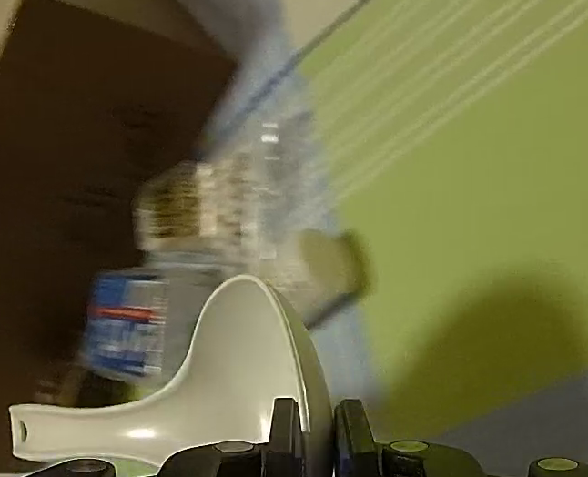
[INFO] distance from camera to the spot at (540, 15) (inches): 8.5
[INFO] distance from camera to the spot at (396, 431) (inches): 9.4
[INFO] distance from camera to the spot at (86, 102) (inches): 12.2
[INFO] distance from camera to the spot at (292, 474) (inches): 3.8
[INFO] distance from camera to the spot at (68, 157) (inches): 12.8
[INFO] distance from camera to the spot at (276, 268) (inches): 11.5
